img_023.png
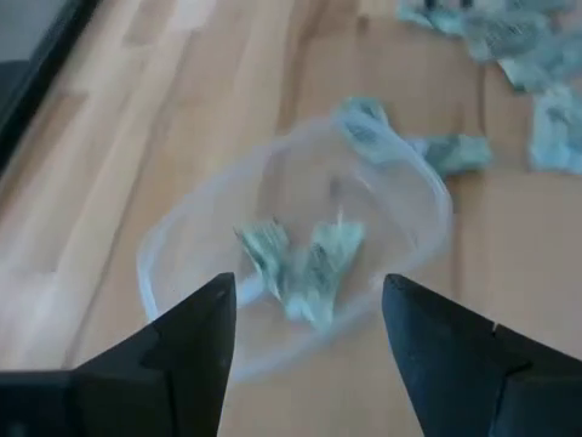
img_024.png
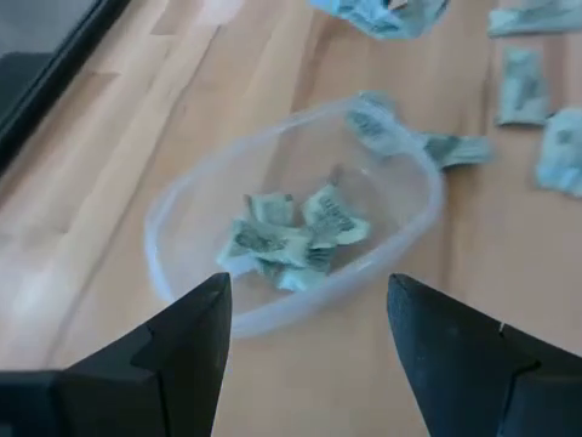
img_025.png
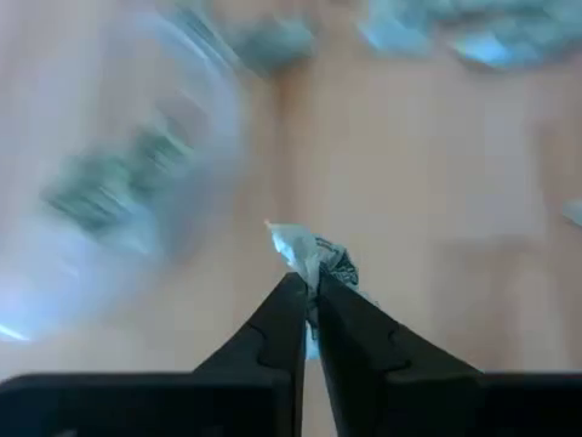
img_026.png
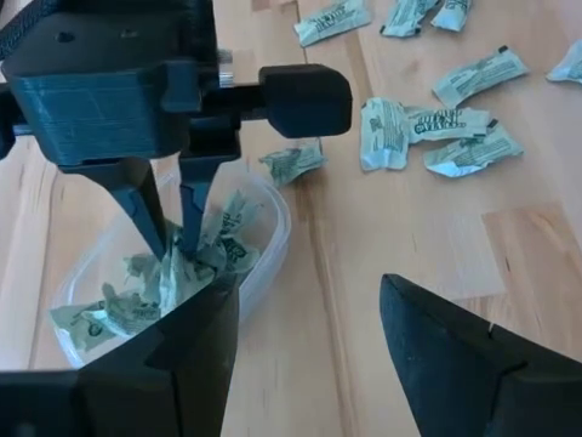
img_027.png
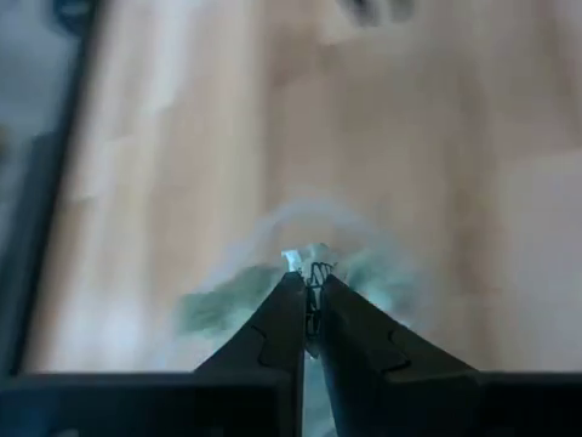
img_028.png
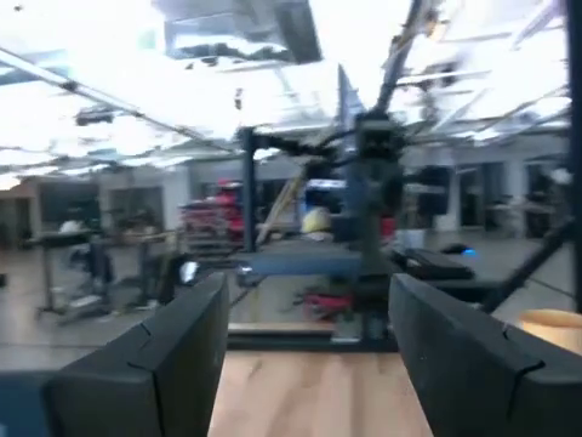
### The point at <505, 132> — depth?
About 159.5 inches.

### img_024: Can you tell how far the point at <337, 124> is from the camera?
About 10.8 inches.

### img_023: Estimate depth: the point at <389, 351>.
About 7.6 inches.

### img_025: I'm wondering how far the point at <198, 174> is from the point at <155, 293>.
About 2.4 inches.

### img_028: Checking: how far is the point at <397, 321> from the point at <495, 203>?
About 165.2 inches.

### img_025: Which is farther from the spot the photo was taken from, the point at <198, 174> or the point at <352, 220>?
The point at <198, 174>.

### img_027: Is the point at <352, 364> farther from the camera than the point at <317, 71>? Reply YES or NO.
NO.

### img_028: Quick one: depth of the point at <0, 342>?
About 105.6 inches.

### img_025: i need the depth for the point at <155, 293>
About 7.2 inches.

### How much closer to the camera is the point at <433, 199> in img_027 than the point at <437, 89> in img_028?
148.6 inches.

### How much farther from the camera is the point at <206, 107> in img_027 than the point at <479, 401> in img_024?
9.4 inches.

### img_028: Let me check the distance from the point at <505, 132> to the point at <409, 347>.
About 180.5 inches.

